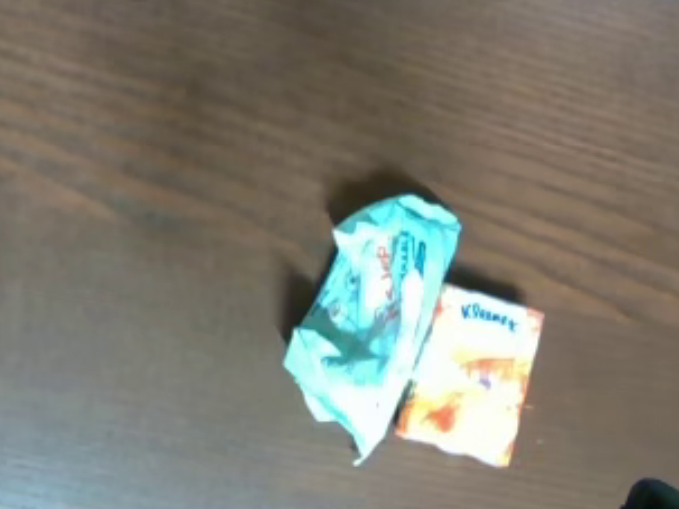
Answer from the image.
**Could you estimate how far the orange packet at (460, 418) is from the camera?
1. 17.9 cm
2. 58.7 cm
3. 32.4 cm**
3.

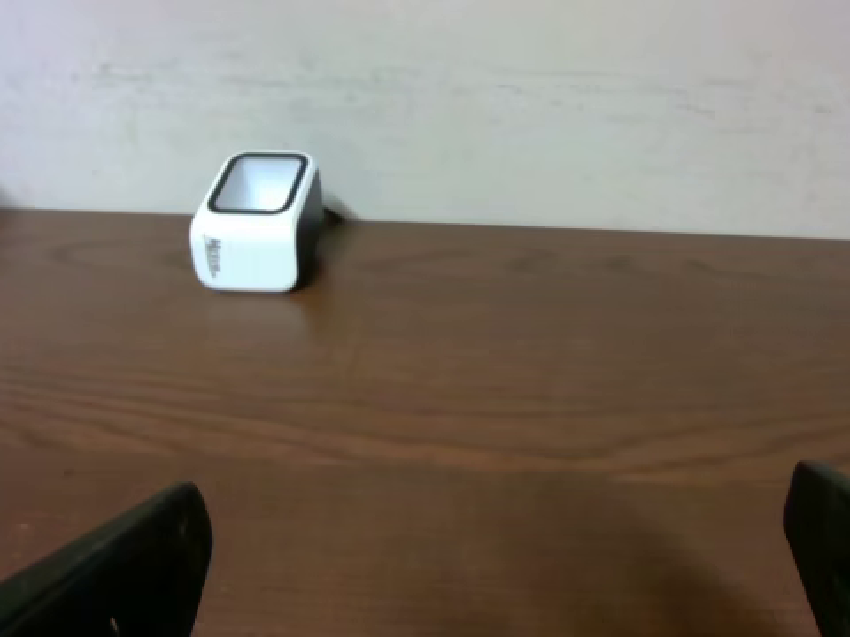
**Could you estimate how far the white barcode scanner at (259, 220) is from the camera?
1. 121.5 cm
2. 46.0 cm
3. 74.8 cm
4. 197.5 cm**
2.

